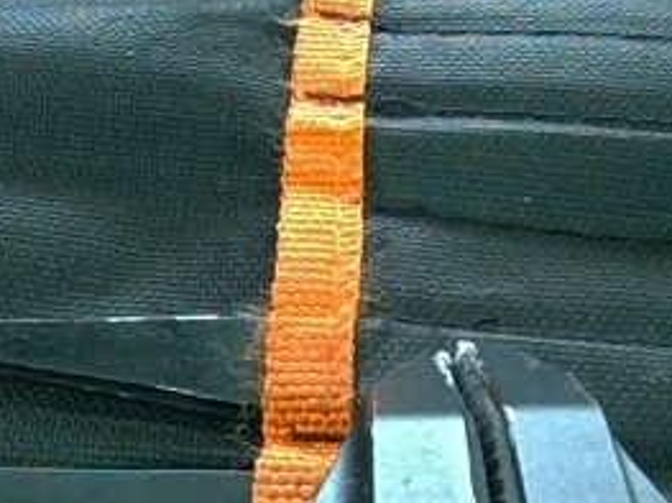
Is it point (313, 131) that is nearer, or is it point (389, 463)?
point (389, 463)

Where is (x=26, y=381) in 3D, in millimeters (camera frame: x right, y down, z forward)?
(-33, 14, 107)

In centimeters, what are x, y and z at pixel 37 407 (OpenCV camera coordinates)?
(-3.2, 1.7, 10.6)

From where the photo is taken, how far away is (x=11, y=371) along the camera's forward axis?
0.352ft

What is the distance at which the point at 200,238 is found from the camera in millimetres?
120

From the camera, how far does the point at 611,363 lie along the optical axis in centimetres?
10.8

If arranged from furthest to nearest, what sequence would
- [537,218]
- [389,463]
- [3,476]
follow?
[537,218]
[3,476]
[389,463]

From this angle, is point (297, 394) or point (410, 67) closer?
point (297, 394)

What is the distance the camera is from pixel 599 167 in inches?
4.80

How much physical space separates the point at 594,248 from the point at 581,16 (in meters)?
0.040

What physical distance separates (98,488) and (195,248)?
3.3 cm

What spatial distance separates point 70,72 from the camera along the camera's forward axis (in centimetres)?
12.7

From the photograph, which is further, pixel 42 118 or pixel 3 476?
pixel 42 118

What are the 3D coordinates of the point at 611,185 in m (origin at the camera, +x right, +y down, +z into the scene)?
(0.034, -0.008, 0.121)

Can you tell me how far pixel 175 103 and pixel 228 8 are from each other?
2.2cm

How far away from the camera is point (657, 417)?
4.08 inches

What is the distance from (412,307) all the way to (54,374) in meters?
0.040

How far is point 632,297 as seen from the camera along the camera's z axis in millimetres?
116

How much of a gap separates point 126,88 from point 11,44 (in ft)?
0.056

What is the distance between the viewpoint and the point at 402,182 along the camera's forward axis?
12.2 cm

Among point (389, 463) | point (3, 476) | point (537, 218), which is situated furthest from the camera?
point (537, 218)

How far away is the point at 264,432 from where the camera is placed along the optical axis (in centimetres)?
10.4
